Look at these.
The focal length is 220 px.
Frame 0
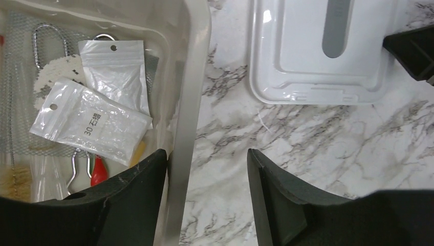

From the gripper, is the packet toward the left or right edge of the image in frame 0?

Left.

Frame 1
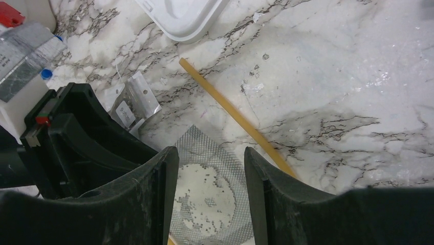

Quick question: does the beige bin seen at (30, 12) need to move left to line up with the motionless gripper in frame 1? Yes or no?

No.

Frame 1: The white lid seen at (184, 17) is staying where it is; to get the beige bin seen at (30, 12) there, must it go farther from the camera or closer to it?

Closer.

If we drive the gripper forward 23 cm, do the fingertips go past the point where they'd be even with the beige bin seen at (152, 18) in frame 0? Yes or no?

Yes.

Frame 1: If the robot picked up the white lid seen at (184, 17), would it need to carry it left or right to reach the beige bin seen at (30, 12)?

Left.

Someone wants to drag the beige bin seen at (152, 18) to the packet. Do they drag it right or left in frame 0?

Left.

